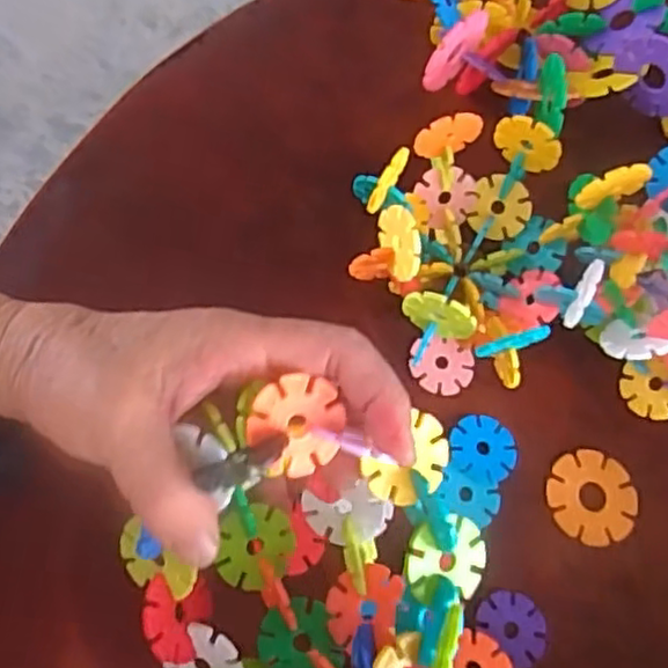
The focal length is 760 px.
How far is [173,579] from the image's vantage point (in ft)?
0.859

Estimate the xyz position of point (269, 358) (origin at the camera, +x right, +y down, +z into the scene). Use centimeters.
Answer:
(-2.2, 0.7, 24.1)

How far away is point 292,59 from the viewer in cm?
42.0

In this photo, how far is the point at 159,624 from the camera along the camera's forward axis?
10.13 inches

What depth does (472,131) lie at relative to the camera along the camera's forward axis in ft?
1.145

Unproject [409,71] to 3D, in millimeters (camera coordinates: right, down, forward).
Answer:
(40, -147, 414)

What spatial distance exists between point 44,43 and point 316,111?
0.737 meters

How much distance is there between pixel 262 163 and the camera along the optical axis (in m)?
0.406

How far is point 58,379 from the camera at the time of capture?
23.5 cm

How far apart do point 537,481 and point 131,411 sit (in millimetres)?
220

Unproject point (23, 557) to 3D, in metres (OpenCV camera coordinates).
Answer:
(-0.131, 0.093, 0.317)

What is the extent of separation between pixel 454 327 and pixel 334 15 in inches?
8.51

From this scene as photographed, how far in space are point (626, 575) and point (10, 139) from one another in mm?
867

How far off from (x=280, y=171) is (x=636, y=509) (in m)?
0.246

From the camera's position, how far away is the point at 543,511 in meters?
0.368

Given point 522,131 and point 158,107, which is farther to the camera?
point 158,107

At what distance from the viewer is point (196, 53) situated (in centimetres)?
41.5

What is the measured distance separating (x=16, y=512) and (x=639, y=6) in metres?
0.400

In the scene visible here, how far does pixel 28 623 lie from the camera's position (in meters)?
0.312
